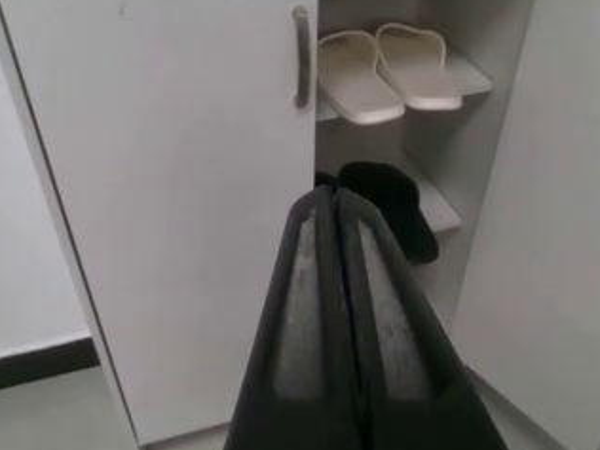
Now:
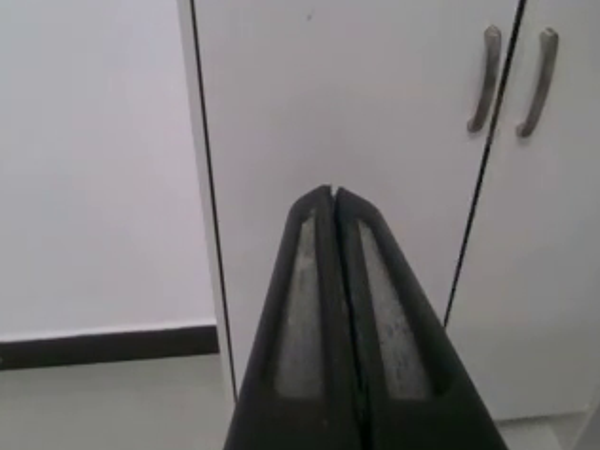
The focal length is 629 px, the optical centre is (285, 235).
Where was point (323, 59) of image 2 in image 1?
[143, 52]
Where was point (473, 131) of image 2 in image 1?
[300, 107]
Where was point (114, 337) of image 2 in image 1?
[0, 362]
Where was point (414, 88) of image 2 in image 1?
[238, 72]
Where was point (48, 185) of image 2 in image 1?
out of view
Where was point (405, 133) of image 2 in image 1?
[238, 116]
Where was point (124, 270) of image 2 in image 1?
out of view
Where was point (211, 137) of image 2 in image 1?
[45, 140]
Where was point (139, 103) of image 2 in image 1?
out of view
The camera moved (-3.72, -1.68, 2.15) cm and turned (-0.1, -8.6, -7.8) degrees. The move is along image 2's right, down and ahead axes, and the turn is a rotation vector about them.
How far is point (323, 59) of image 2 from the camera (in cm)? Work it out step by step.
In image 1: (143, 52)
Lens distortion: small
With the camera's turn undone = (143, 52) rotated by (0.1, 8.6, 7.8) degrees = (265, 43)
Parallax in x = 265 - 323 = -58 px
Pixels from centre = 265 - 285 = -20 px
Depth = (focal length * move right - pixels from centre * move ahead) / parallax = (629 * (-3.72) - (-20) * 2.15) / (-58) = (-2339.88 - (-43)) / (-58) = -2296.88 / (-58) = 39.6 cm
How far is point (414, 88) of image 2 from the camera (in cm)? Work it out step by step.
In image 1: (238, 72)
Lens distortion: small
With the camera's turn undone = (238, 72) rotated by (0.1, 8.6, 7.8) degrees = (355, 72)
Parallax in x = 355 - 414 = -59 px
Pixels from centre = 355 - 285 = 70 px
Depth = (focal length * move right - pixels from centre * move ahead) / parallax = (629 * (-3.72) - 70 * 2.15) / (-59) = (-2339.88 - 150.5) / (-59) = -2490.38 / (-59) = 42.2 cm
